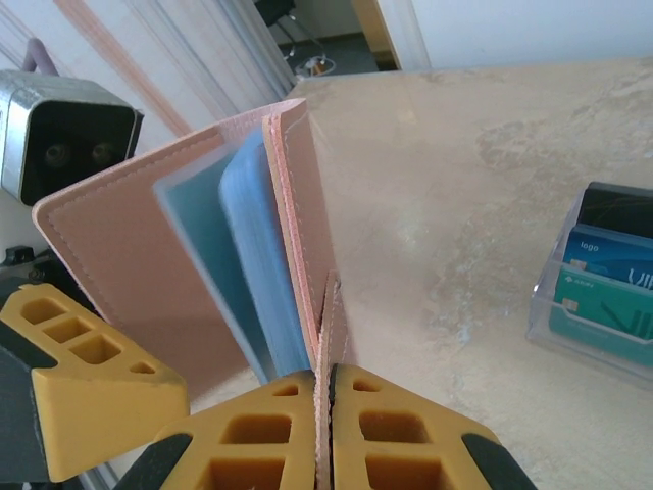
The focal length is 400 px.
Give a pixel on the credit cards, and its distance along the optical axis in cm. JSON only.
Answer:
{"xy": [612, 276], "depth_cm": 30.0}

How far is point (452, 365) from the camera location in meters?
0.356

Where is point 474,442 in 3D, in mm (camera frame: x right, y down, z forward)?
(23, 30, 61)

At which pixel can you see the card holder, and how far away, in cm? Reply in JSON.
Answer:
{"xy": [122, 255], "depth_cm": 12.3}

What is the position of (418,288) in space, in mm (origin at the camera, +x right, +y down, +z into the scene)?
(99, 48, 419)

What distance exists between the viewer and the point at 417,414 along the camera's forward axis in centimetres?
6.9

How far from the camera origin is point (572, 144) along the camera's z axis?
439 mm

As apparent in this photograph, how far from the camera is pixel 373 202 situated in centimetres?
52.7

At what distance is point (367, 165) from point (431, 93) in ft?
0.525

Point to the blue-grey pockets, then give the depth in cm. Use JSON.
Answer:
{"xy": [250, 245], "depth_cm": 8.6}

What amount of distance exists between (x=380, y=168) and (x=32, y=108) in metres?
0.468

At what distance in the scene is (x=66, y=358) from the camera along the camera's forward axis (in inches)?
4.28

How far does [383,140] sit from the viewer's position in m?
0.599

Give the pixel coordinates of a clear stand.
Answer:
(582,342)

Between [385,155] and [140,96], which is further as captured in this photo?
[140,96]

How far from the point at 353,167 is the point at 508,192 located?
226 millimetres

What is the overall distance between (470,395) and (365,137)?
41.3cm

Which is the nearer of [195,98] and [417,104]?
[417,104]

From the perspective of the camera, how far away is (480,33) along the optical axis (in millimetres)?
631

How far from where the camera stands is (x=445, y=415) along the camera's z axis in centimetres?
6.8

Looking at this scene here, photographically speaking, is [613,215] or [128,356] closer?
[128,356]
